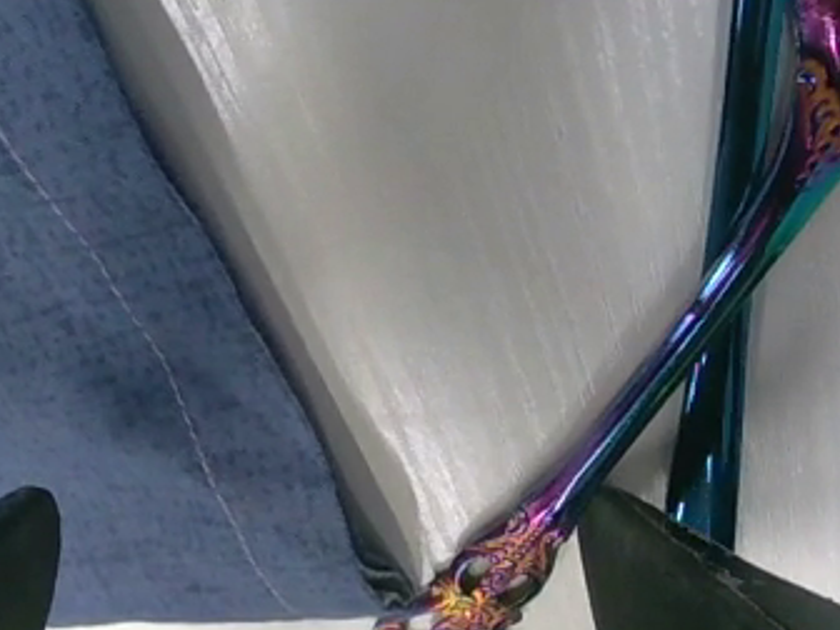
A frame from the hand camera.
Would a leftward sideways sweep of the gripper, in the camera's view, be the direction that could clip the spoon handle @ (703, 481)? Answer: no
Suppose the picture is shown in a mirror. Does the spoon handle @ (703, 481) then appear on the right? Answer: no
